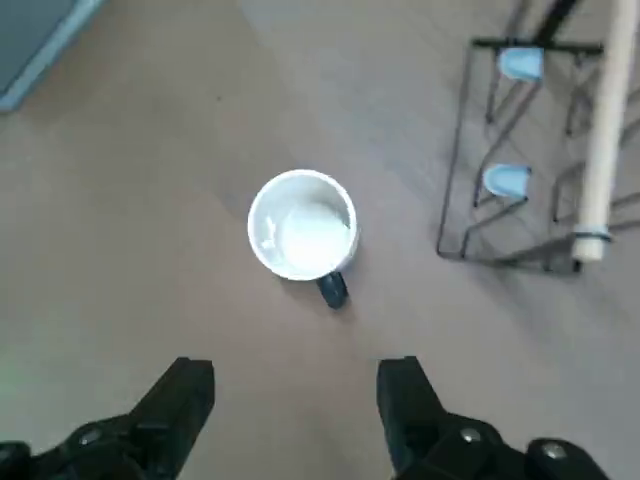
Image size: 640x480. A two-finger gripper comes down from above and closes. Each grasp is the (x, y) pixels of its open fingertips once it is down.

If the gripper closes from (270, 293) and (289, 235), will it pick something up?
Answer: Yes

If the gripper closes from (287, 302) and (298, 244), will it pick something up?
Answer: Yes

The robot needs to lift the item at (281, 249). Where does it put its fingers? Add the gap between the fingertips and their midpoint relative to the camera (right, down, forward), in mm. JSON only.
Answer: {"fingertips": [[282, 284], [295, 258]], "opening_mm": 27, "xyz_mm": [-31, 26, 358]}

